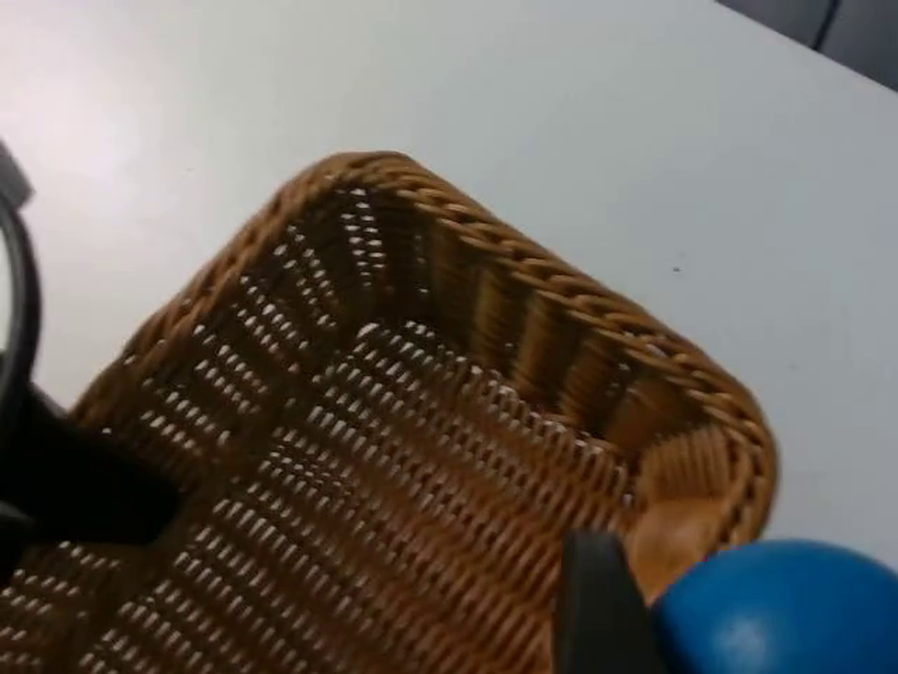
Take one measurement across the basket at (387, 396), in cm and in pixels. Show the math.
Real size ≈ 24.8 cm
Opposite edges: (73, 412), (760, 414)
Size in the image = √((760 − 73)² + (414 − 412)²) = 687 px
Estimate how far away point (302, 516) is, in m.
0.381
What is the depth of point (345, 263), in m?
0.380
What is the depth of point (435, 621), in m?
0.361
